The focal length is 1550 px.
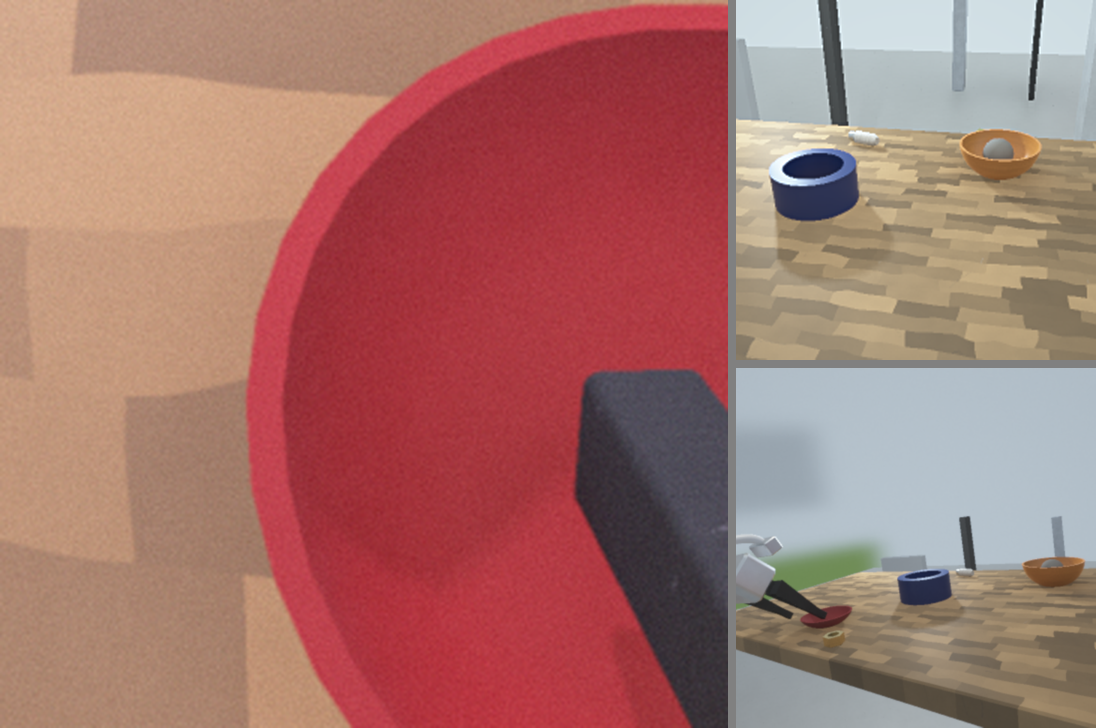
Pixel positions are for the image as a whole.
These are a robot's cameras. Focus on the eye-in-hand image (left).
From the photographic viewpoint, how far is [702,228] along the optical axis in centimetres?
15.8

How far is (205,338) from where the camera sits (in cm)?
15.0

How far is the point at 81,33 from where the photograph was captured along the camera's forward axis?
0.163 metres

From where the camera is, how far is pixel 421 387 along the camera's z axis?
0.479 ft

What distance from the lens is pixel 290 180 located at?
0.159 m

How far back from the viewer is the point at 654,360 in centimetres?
15.2

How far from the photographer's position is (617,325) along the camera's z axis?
153mm
